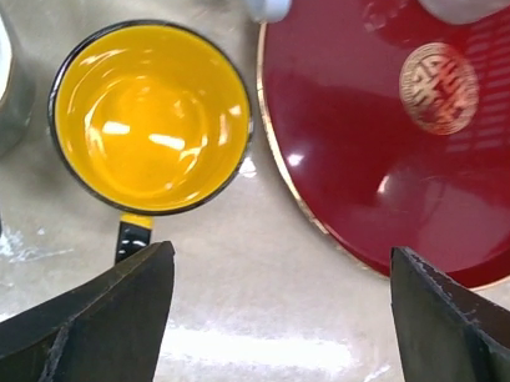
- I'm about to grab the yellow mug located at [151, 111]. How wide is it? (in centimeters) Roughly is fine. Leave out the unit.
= 9
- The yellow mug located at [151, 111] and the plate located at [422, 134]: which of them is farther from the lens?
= plate
